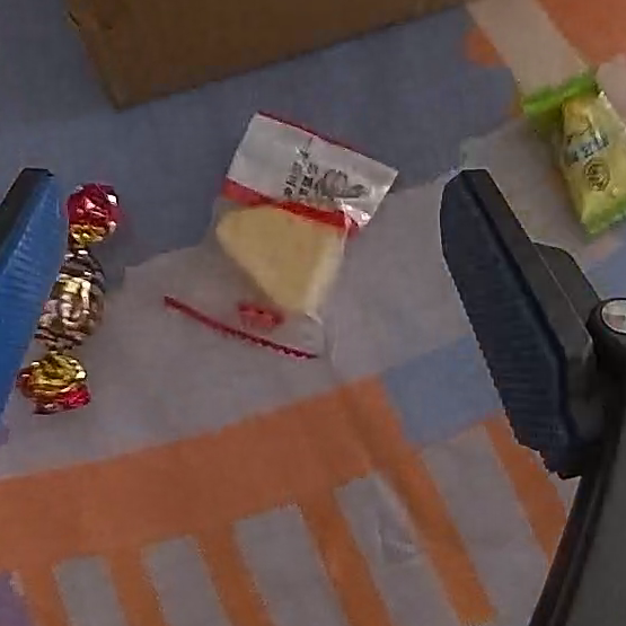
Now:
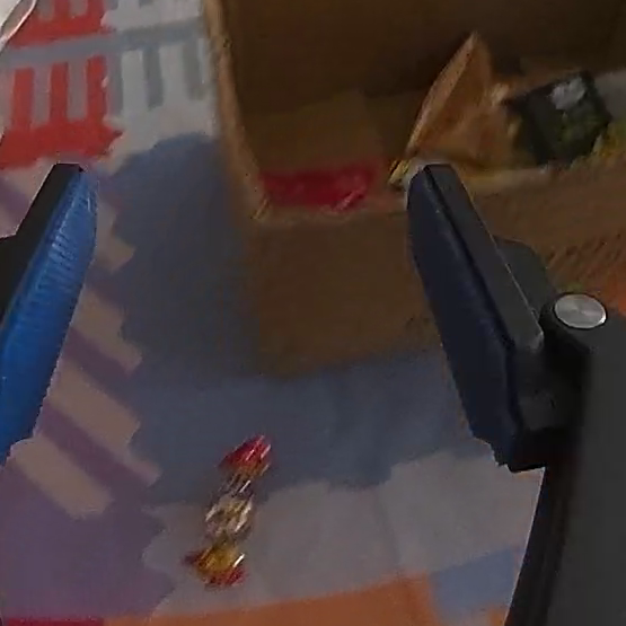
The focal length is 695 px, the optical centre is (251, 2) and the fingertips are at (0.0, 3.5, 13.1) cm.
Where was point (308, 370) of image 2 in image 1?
[164, 92]
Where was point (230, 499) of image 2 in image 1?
[64, 278]
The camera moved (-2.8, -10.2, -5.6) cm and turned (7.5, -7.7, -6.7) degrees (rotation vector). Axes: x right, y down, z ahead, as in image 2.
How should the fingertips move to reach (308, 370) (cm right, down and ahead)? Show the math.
Match in image 1: (164, 92)
Lens distortion: too large to triangulate
Estimated depth ≈ 25.4 cm
Right of the camera ≈ 2.3 cm
Down from the camera ≈ 15.0 cm
Offset = (right, down, depth) − fingertips = (2.3, 15.0, 25.4) − (0.0, 3.5, 13.1) = (2.3, 11.5, 12.3) cm
Would closing now pinch that exact spot? no
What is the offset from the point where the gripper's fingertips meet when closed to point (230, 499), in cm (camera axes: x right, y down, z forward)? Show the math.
Match in image 1: (64, 278)
Lens distortion: too large to triangulate
Estimated depth ≈ 21.0 cm
Right of the camera ≈ -0.8 cm
Down from the camera ≈ 18.4 cm
Offset = (right, down, depth) − fingertips = (-0.8, 18.4, 21.0) − (0.0, 3.5, 13.1) = (-0.8, 14.9, 7.9) cm
Would closing now pinch that exact spot? no
